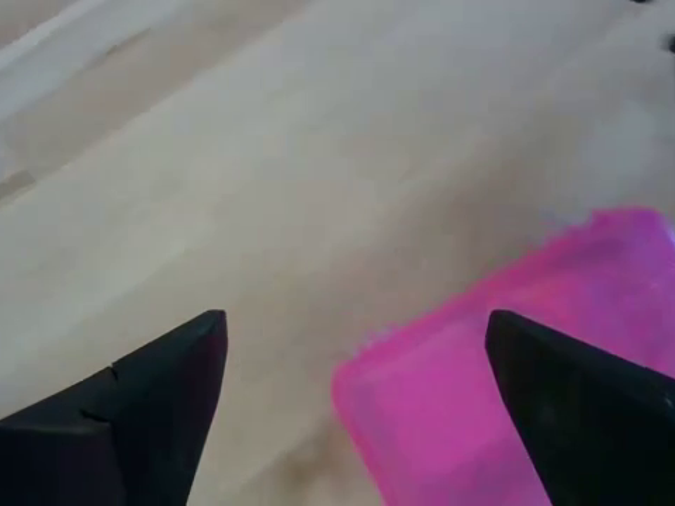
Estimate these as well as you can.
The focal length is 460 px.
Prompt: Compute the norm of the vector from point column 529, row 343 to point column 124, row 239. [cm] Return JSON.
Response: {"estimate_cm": 27.3}

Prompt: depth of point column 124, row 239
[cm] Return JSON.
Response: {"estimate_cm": 29.3}

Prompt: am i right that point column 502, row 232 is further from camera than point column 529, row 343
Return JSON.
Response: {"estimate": true}

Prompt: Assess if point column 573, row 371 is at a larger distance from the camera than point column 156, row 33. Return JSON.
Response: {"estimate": false}

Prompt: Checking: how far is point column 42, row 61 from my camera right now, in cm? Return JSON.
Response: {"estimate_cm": 30.3}

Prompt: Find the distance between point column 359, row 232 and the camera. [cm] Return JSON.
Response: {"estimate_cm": 30.7}

